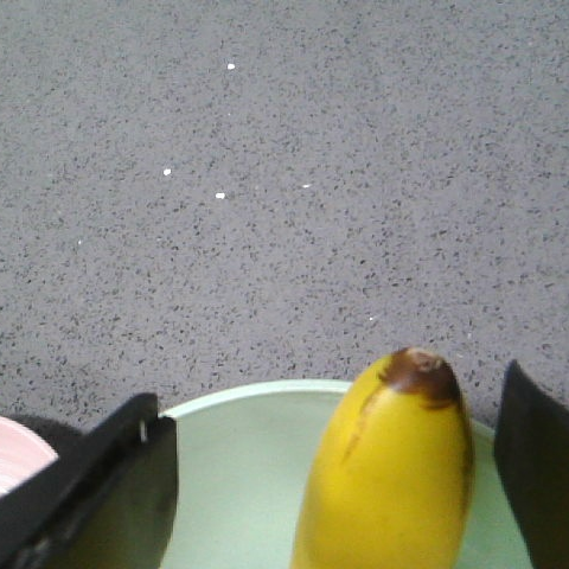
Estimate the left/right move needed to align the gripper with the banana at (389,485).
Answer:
Right 1.2 centimeters
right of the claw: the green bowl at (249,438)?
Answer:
Nope
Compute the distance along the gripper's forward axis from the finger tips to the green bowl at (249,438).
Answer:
About 6.4 centimeters
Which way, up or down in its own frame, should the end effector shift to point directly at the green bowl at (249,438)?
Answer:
Down
